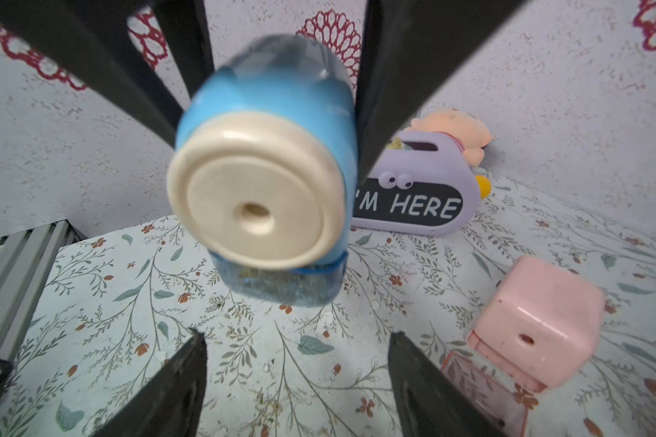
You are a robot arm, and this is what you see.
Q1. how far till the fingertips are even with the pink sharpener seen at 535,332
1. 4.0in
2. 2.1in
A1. 2

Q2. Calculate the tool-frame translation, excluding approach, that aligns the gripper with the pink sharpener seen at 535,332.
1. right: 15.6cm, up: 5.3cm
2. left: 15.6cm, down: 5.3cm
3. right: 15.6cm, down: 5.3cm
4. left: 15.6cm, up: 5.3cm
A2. 3

